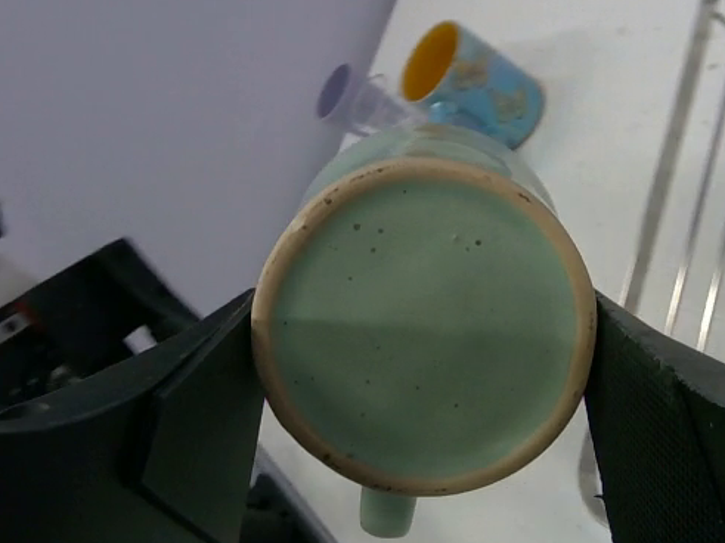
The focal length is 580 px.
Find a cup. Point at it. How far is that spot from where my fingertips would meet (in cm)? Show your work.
Where the fingertips would meet: pixel (422, 287), depth ≈ 14.9 cm
Cup: pixel (457, 75), depth ≈ 49.3 cm
Ahead = object depth - fingertip depth = 49.3 - 14.9 = 34.4 cm
Right of the fingertips ≈ 2.6 cm
Down from the fingertips ≈ -13.8 cm
Total distance = √(ahead² + right² + down²) = √(34.4² + 2.6² + (-13.8)²) = 37.2 cm
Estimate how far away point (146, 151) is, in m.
0.76
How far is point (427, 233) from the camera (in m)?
0.12
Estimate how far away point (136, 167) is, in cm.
75.7
